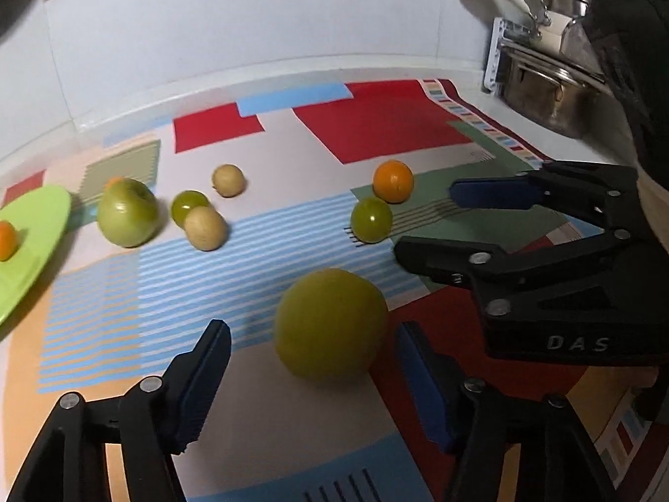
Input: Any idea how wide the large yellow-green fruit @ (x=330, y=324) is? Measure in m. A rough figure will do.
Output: 0.04 metres
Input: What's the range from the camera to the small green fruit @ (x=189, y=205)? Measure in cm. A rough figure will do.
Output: 20 centimetres
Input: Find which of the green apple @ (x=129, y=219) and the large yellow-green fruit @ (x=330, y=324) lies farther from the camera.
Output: The green apple
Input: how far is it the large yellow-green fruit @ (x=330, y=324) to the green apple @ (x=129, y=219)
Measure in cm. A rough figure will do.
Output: 15 centimetres
